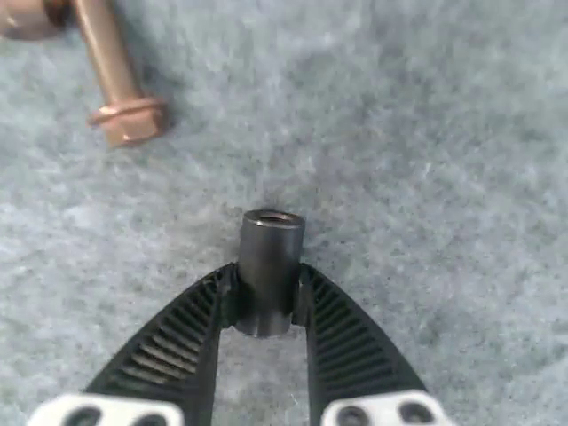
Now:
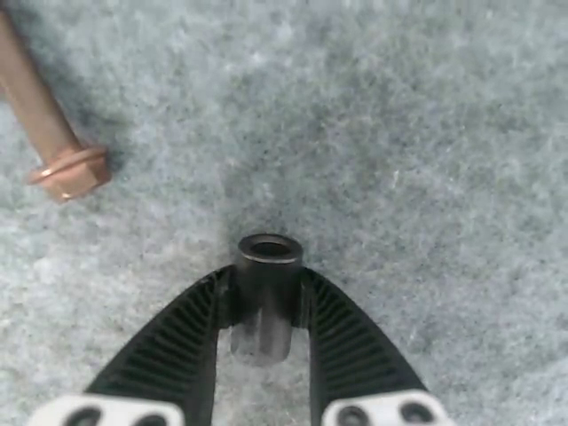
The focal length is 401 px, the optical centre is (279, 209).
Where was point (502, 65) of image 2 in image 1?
[530, 81]
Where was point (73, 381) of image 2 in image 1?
[79, 341]
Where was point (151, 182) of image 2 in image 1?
[200, 144]
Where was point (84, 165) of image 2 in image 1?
[148, 112]
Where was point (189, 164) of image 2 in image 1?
[239, 131]
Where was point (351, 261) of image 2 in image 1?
[376, 245]
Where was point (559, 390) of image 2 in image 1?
[547, 396]
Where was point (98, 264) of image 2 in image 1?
[131, 217]
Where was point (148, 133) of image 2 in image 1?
[205, 97]
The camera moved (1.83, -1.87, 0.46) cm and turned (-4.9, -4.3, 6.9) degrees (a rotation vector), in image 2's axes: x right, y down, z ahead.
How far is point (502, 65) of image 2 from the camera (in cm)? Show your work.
In image 1: (530, 81)
Lens distortion: small
With the camera's turn undone = (530, 81) rotated by (4.9, 4.3, -6.9) degrees = (563, 0)
Shift in y = 0 − 65 = -65 px
Pixels from centre = 0 − 209 = -209 px
Depth = (focal length × move down − pixels from centre × move ahead) ÷ shift = (401 × (-1.87) − (-209) × 0.46) ÷ (-65) = (-749.87 − (-96.14)) ÷ (-65) = -653.73 ÷ (-65) = 10.1 cm
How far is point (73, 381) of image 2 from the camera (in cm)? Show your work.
In image 1: (79, 341)
Lens distortion: small
With the camera's turn undone = (79, 341) rotated by (4.9, 4.3, -6.9) degrees = (134, 320)
Shift in x = 134 − 73 = 61 px
Pixels from centre = 134 − 279 = -145 px
Depth = (focal length × move right − pixels from centre × move ahead) ÷ shift = (401 × 1.83 − (-145) × 0.46) ÷ 61 = (733.83 − (-66.7)) ÷ 61 = 800.53 ÷ 61 = 13.1 cm
